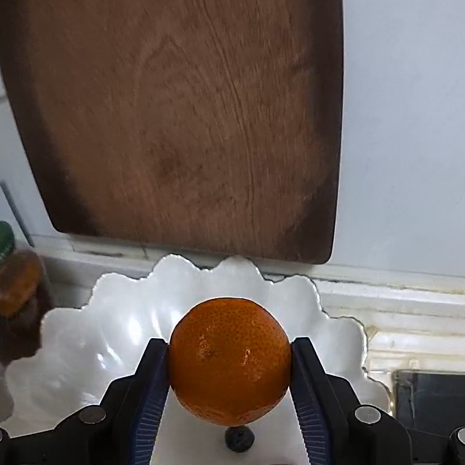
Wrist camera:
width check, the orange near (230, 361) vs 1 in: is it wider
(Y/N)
Y.
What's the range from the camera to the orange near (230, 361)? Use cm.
10.5 cm.
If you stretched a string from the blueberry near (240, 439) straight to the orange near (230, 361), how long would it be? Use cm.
16.6 cm.
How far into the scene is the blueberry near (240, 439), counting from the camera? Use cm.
23.5 cm.
